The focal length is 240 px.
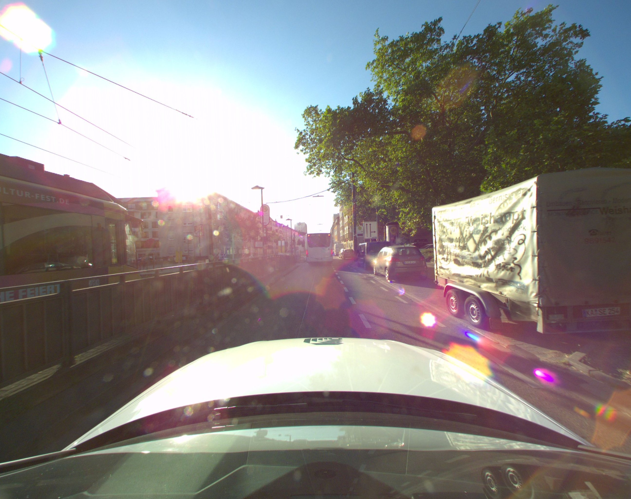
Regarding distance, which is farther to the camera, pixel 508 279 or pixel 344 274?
pixel 344 274

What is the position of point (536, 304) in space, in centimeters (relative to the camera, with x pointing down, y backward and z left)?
(78, -333, -305)

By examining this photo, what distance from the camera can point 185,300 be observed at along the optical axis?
4.87 metres

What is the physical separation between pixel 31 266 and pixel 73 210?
4.44 feet

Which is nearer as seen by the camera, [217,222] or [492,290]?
[492,290]

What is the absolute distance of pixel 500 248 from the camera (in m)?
3.92

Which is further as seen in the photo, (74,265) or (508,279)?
(74,265)

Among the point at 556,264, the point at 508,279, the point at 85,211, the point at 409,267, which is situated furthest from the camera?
the point at 409,267

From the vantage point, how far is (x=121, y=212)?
6.79m

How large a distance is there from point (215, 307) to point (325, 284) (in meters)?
5.20

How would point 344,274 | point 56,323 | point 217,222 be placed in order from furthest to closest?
point 217,222, point 344,274, point 56,323

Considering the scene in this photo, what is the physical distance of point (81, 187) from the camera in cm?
573

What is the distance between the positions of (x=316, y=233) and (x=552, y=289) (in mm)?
19131

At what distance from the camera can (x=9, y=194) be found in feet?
13.7

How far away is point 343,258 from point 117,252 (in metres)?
27.6

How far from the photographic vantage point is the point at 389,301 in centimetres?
674

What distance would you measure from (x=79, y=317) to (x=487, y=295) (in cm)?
603

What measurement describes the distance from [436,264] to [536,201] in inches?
122

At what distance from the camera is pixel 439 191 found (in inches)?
775

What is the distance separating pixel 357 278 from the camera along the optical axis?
1200 cm

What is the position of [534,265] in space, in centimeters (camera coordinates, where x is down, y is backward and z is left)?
(25, -334, -304)

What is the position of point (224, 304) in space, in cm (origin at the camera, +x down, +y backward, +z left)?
(148, -624, 251)

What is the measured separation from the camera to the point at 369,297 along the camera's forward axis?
7432 mm
